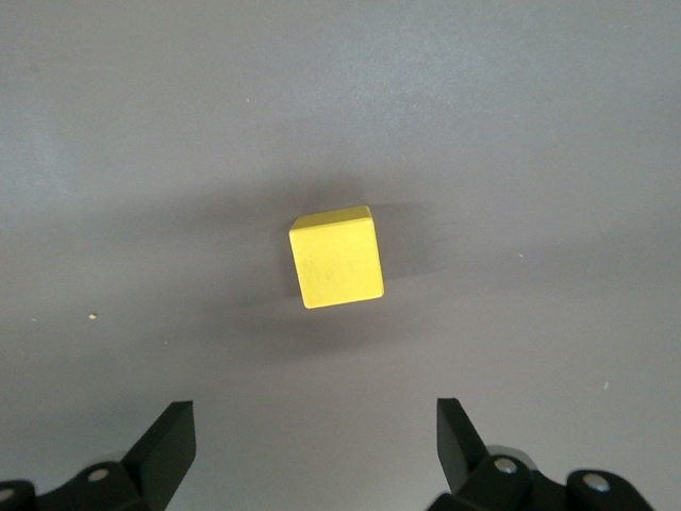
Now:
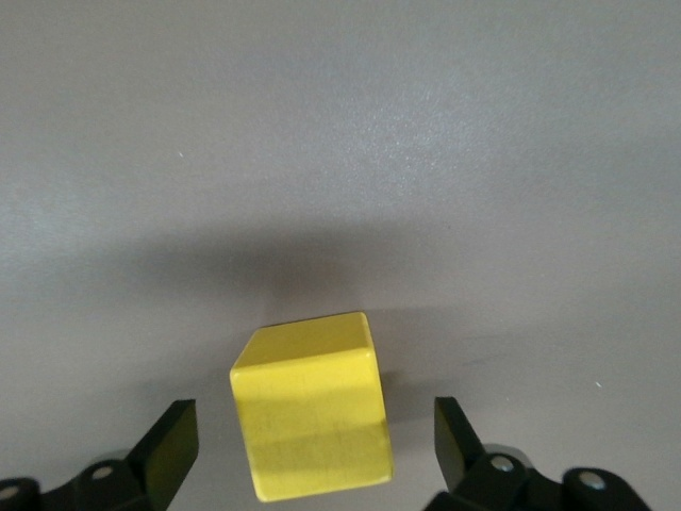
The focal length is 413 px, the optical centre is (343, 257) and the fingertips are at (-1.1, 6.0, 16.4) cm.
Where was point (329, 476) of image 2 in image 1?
[346, 292]
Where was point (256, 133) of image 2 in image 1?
[297, 86]
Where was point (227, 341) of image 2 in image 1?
[279, 223]
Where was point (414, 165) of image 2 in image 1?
[402, 107]
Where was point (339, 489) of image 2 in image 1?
[352, 301]
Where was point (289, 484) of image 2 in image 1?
[323, 298]
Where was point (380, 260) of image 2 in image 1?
[379, 171]
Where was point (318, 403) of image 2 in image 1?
[339, 250]
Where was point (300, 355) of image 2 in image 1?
[329, 223]
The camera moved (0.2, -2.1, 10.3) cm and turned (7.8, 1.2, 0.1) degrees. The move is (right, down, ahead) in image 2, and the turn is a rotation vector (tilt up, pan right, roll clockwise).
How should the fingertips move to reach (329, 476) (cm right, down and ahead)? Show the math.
Same point in image 1: (346, 292)
Lens distortion: small
Corrected for the turn = (346, 292) rotated by (-7.8, -1.2, -0.1) degrees = (337, 350)
Disparity in y = 350 − 476 = -126 px
Pixels from centre = 350 − 257 = 93 px
Depth = (focal length × move down − pixels from centre × move ahead) / disparity = (413 × (-2.1) − 93 × 10.3) / (-126) = (-867.3 − 957.9) / (-126) = -1825.2 / (-126) = 14.5 cm
Right of the camera = (x − centre x) × depth / focal length = (329 − 343) × 14.5 / 413 = -0.5 cm
Down from the camera = (y − centre y) × depth / focal length = (476 − 257) × 14.5 / 413 = 7.7 cm
Offset = (right, down, depth) − fingertips = (-0.5, 7.7, 14.5) − (-1.1, 6.0, 16.4) = (0.6, 1.7, -1.9) cm
Between the fingers? maybe
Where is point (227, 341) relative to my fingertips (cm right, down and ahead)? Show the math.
Same point in image 1: (279, 223)
Lens distortion: small
Corrected for the turn = (279, 223) rotated by (-7.8, -1.2, -0.1) degrees = (270, 279)
Disparity in y = 279 − 341 = -62 px
Pixels from centre = 279 − 257 = 22 px
Depth = (focal length × move down − pixels from centre × move ahead) / disparity = (413 × (-2.1) − 22 × 10.3) / (-62) = (-867.3 − 226.6) / (-62) = -1093.9 / (-62) = 17.6 cm
Right of the camera = (x − centre x) × depth / focal length = (227 − 343) × 17.6 / 413 = -4.9 cm
Down from the camera = (y − centre y) × depth / focal length = (341 − 257) × 17.6 / 413 = 3.6 cm
Offset = (right, down, depth) − fingertips = (-4.9, 3.6, 17.6) − (-1.1, 6.0, 16.4) = (-3.8, -2.4, 1.2) cm
Between the fingers? no
